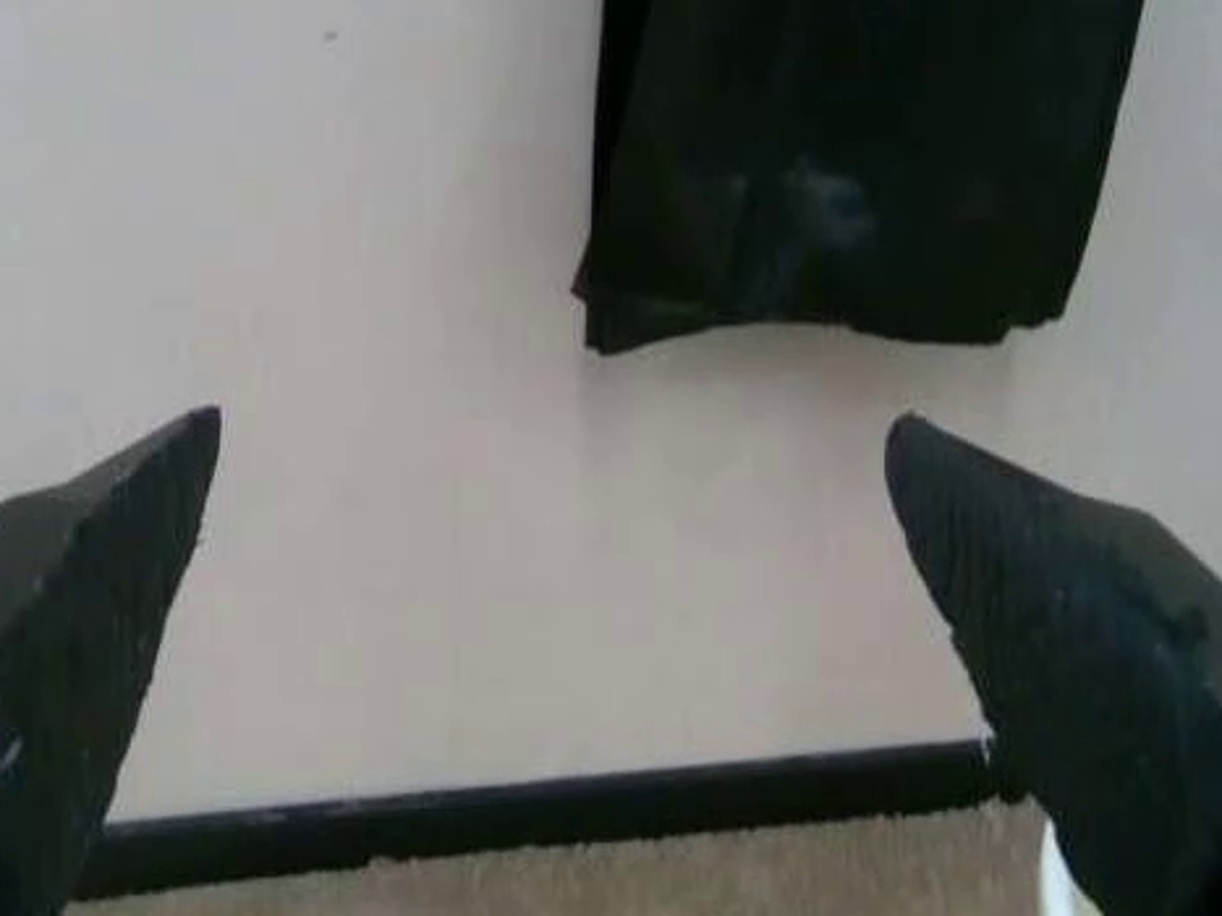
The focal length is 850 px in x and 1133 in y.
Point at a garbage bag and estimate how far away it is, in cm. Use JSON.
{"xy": [872, 9], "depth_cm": 45.4}
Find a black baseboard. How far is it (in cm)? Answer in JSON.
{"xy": [158, 854], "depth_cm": 67.7}
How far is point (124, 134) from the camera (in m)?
0.495
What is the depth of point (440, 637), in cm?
63.5
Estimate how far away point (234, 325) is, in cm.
54.1
